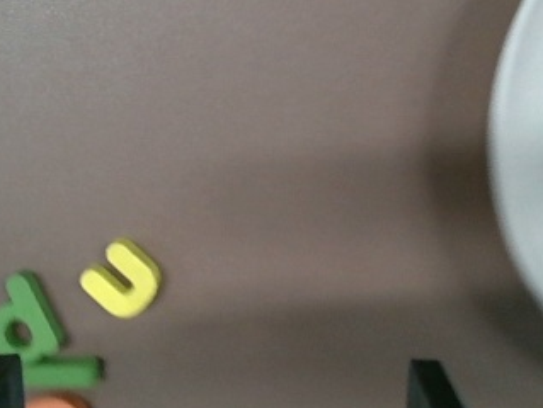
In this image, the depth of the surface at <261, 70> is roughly 235 mm.
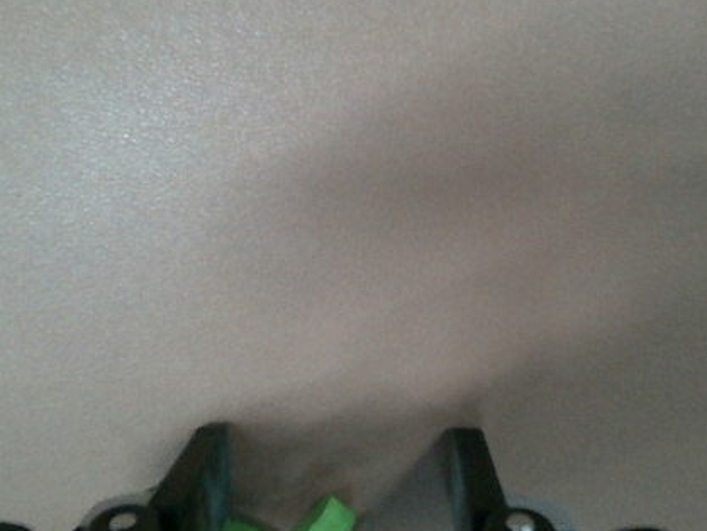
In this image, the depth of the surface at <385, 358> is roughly 152 mm.
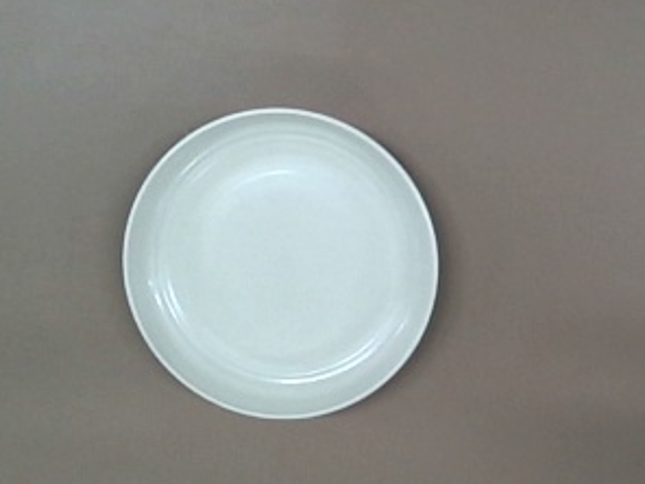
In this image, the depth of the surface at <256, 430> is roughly 583 mm.
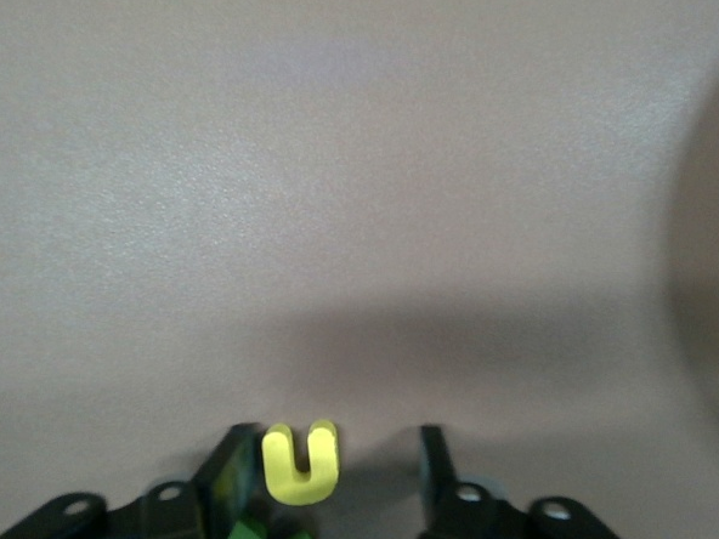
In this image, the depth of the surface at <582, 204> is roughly 155 mm.
